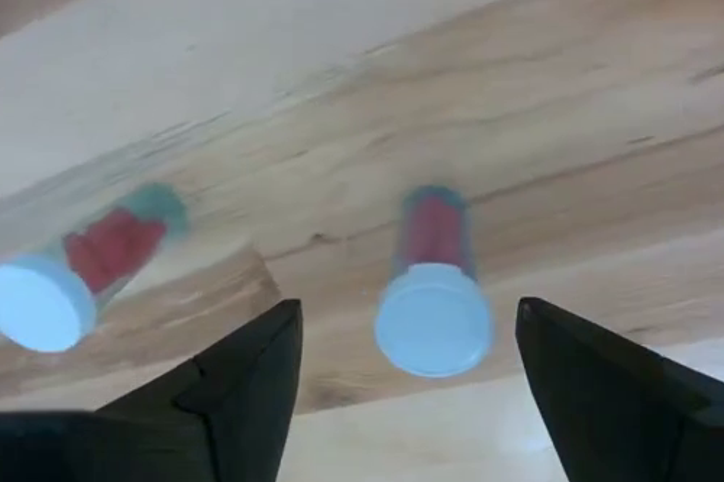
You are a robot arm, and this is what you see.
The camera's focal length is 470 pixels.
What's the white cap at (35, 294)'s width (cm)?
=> ~2.5 cm.
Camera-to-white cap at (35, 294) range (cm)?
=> ~11.2 cm.
